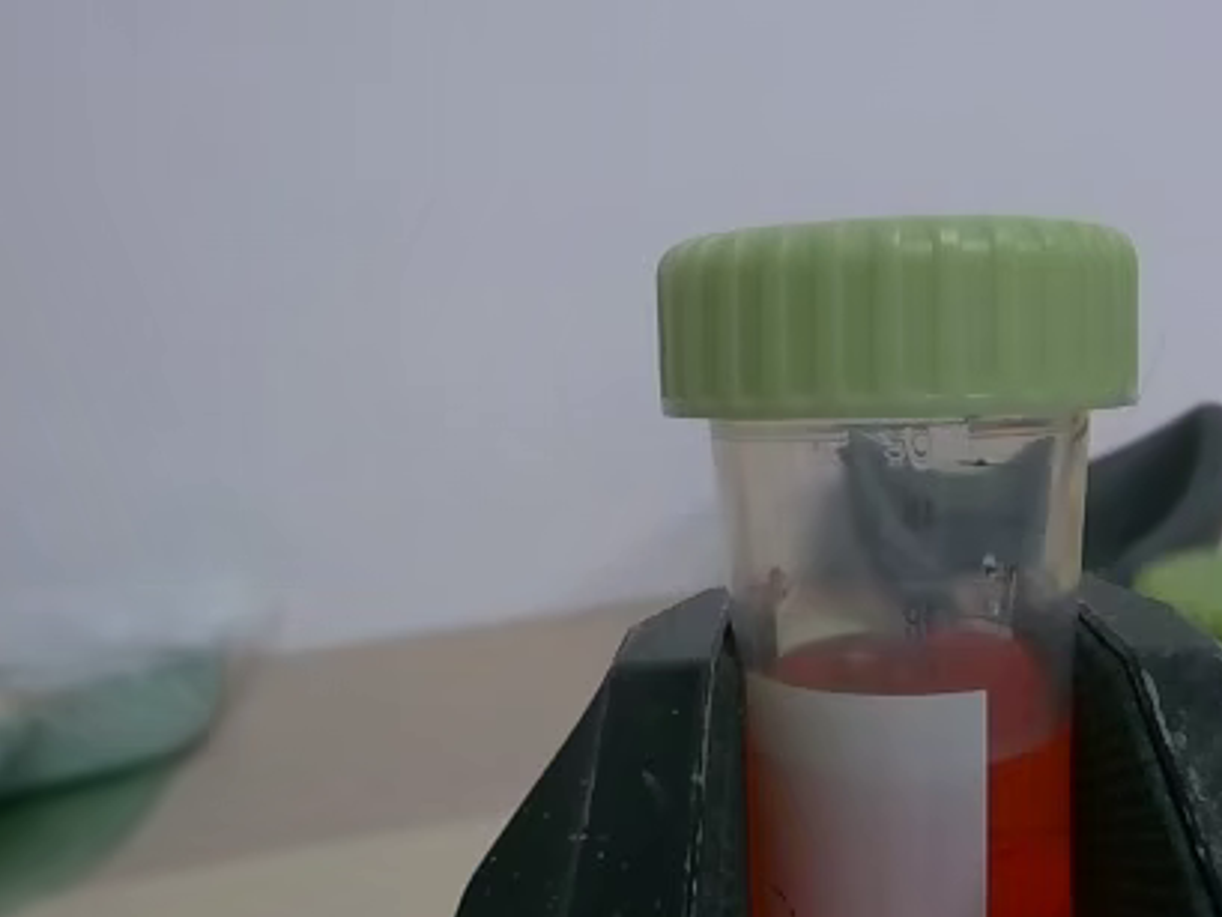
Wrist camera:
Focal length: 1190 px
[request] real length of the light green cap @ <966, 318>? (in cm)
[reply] 3.1 cm
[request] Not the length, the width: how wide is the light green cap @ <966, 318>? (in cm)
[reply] 1.1 cm
